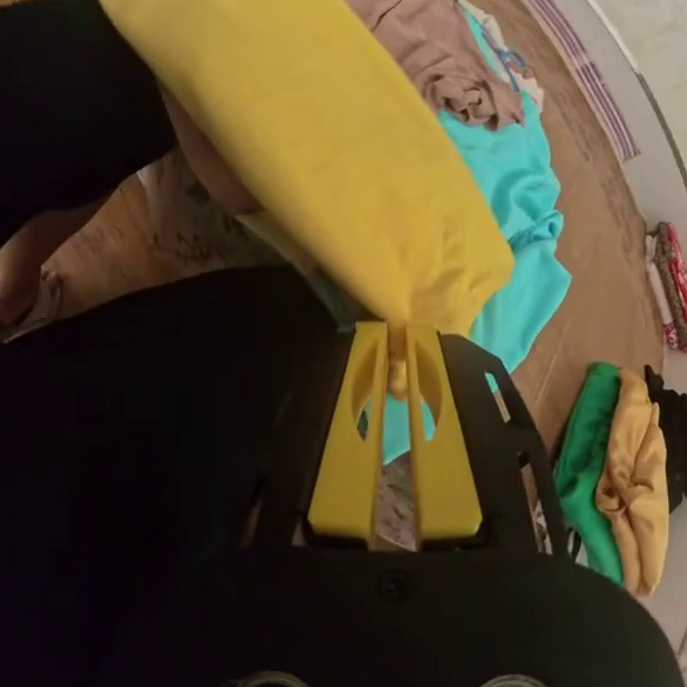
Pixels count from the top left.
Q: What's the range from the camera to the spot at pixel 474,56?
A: About 39.9cm.
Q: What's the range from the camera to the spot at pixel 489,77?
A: About 39.6cm.
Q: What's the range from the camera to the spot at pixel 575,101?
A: About 96.8cm.
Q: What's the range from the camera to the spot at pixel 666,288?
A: About 107.5cm.
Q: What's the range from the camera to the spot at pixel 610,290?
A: About 68.5cm.
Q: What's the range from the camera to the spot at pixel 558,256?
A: About 50.7cm.
